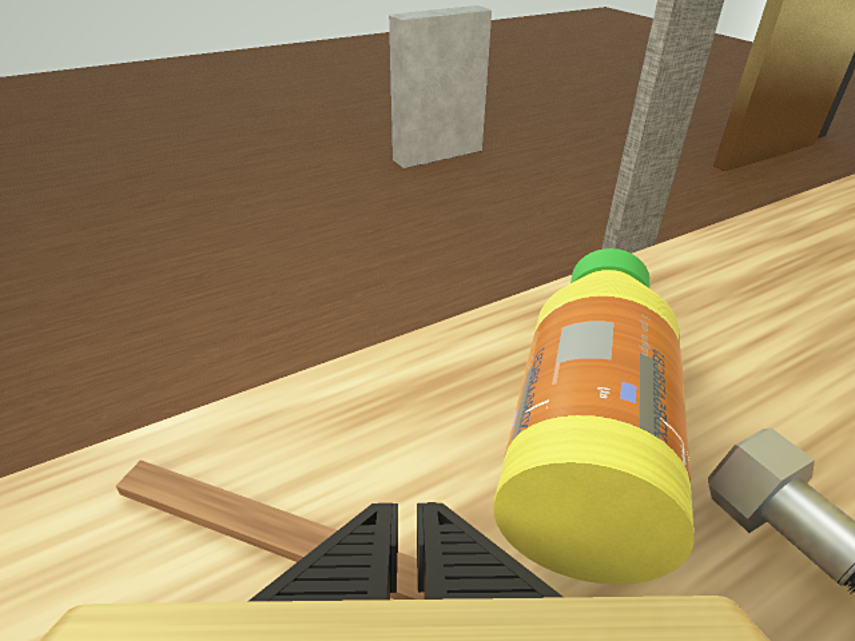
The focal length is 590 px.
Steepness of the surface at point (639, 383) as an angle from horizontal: 16 deg
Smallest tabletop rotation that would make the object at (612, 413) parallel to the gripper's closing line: 72 deg
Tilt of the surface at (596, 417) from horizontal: 8 deg
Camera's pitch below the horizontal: 38 deg
